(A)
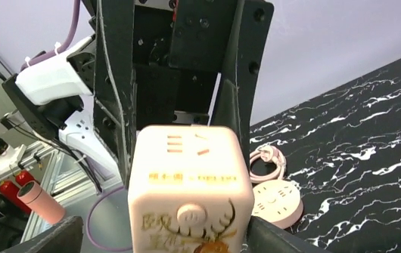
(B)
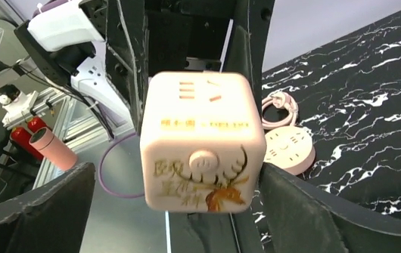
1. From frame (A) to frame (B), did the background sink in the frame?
no
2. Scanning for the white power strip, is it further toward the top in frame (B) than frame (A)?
yes
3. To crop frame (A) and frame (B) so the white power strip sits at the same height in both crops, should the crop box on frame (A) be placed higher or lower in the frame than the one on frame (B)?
lower
